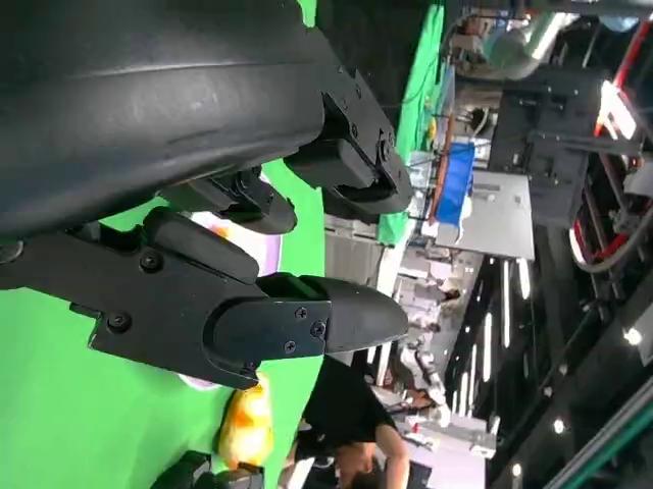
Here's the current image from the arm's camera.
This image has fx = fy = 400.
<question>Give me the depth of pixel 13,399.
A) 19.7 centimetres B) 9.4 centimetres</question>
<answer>A</answer>
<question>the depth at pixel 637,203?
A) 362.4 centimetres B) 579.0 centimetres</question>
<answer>A</answer>
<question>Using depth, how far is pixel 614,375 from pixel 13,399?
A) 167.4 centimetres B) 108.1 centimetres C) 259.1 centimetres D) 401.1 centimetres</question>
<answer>D</answer>
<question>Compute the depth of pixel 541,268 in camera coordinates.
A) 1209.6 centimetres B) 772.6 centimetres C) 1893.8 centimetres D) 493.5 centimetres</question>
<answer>D</answer>
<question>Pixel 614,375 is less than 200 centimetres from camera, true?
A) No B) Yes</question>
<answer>A</answer>
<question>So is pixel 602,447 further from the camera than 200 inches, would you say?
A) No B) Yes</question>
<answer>A</answer>
